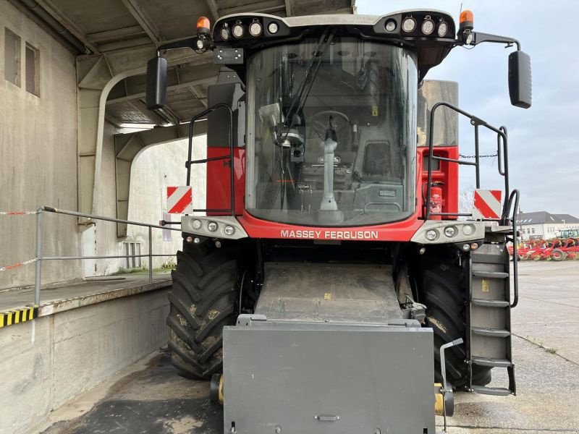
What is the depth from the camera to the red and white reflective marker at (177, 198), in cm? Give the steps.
Opposite edges: (179, 186), (179, 214)
True span across the view: about 25.8 cm
Span in the image = 214 - 186 = 28 px
Focal length: about 450 px
Distance = focal length * true span / span in the image = 450 * 25.8 / 28 = 414.6 cm
